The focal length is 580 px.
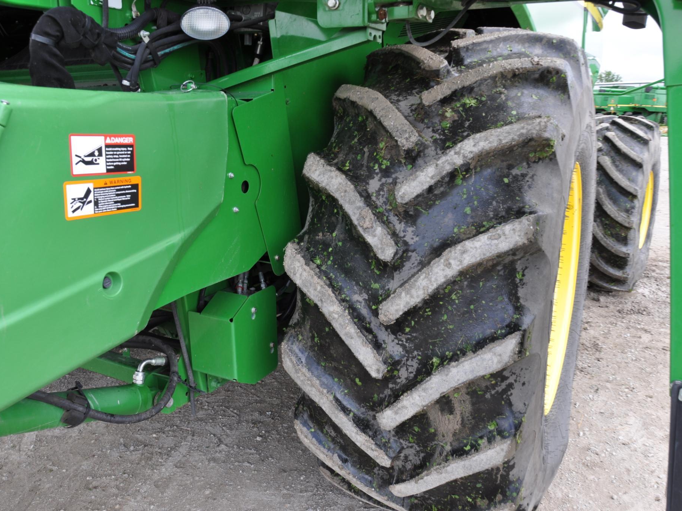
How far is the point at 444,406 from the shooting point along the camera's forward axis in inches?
50.3

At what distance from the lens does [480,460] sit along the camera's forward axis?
4.16ft

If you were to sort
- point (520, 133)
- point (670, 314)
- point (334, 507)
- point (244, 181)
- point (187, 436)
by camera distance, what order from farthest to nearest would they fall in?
point (187, 436)
point (334, 507)
point (244, 181)
point (520, 133)
point (670, 314)

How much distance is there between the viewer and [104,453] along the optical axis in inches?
82.3

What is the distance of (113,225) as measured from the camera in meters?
1.06

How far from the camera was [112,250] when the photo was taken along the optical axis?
107 cm

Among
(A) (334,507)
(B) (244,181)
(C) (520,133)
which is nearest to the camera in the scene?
(C) (520,133)

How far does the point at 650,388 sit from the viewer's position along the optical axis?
98.5 inches

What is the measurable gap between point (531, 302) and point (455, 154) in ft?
1.14

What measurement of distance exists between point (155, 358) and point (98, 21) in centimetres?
86

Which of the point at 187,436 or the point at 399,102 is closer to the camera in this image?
the point at 399,102

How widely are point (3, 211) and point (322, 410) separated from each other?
0.88 meters

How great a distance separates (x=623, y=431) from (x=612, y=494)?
40 cm

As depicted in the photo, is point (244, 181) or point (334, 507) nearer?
point (244, 181)

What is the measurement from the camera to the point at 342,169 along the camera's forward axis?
1319mm

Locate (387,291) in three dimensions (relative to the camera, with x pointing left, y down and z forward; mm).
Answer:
(-100, 77, 1239)

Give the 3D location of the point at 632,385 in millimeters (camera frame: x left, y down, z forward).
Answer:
(-1276, 568, 2531)

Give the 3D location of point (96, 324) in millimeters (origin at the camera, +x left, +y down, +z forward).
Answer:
(445, 126, 1071)

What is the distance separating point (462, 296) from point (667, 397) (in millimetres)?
1748

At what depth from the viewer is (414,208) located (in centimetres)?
123

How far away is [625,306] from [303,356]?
2568 mm

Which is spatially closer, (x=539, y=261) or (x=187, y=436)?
(x=539, y=261)

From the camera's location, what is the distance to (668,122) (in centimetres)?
88
